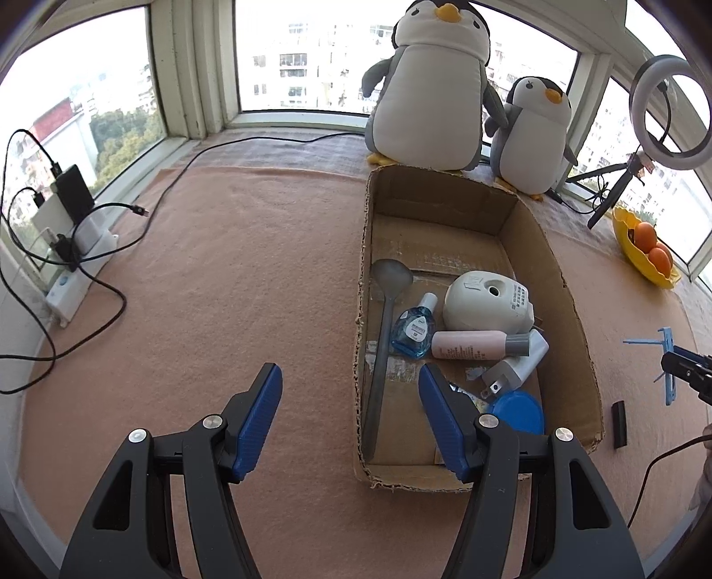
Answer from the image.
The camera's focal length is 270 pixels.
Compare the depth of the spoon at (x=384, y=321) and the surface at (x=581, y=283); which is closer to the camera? the spoon at (x=384, y=321)
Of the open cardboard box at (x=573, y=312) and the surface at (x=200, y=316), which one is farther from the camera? the surface at (x=200, y=316)
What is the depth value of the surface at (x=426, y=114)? around 297mm
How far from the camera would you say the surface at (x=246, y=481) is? around 139mm
